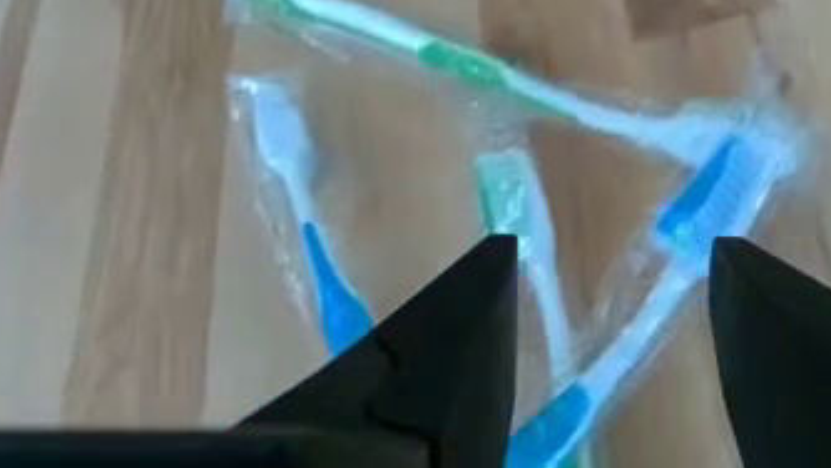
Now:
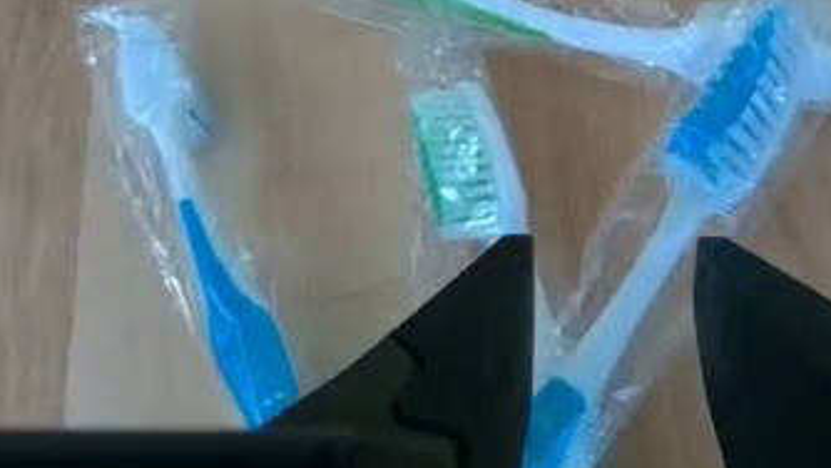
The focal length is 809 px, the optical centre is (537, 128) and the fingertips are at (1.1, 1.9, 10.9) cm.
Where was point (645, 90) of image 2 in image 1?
[647, 163]
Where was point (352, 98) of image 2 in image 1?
[428, 153]
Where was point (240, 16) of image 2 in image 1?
[342, 84]
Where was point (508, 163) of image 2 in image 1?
[543, 209]
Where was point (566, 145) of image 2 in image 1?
[587, 200]
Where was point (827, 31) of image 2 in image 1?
[775, 127]
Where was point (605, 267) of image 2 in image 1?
[614, 303]
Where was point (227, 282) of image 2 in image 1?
[337, 283]
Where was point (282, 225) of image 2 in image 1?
[374, 242]
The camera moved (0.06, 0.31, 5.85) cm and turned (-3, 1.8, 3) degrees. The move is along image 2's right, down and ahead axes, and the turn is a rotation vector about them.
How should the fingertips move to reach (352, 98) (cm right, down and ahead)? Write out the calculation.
In image 1: (428, 153)
Lens distortion: small
Corrected for the turn = (428, 153) rotated by (3, -1.8, -3) degrees = (402, 117)
Parallax in x = 402 − 352 = 50 px
Pixels from centre = 402 − 537 = -135 px
Depth = (focal length × move right − pixels from centre × move ahead) / parallax = (809 × 0.06 − (-135) × 5.85) / 50 = (48.54 − (-789.75)) / 50 = 838.29 / 50 = 16.8 cm
Right of the camera = (x − centre x) × depth / focal length = (352 − 537) × 16.8 / 809 = -3.8 cm
Down from the camera = (y − centre y) × depth / focal length = (98 − 128) × 16.8 / 809 = -0.6 cm
From the fingertips = (right, down, depth) − fingertips = (-3.8, -0.6, 16.8) − (1.1, 1.9, 10.9) = (-4.9, -2.5, 5.9) cm
Is that point where the fingertips would close? no
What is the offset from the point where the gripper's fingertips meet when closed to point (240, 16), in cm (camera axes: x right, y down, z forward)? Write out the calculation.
In image 1: (342, 84)
Lens distortion: small
Corrected for the turn = (342, 84) rotated by (3, -1.8, -3) degrees = (311, 52)
Parallax in x = 311 − 240 = 71 px
Pixels from centre = 311 − 537 = -226 px
Depth = (focal length × move right − pixels from centre × move ahead) / parallax = (809 × 0.06 − (-226) × 5.85) / 71 = (48.54 − (-1322.1)) / 71 = 1370.64 / 71 = 19.3 cm
Right of the camera = (x − centre x) × depth / focal length = (240 − 537) × 19.3 / 809 = -7.1 cm
Down from the camera = (y − centre y) × depth / focal length = (16 − 128) × 19.3 / 809 = -2.7 cm
From the fingertips = (right, down, depth) − fingertips = (-7.1, -2.7, 19.3) − (1.1, 1.9, 10.9) = (-8.2, -4.6, 8.4) cm
Is that point where the fingertips would close? no
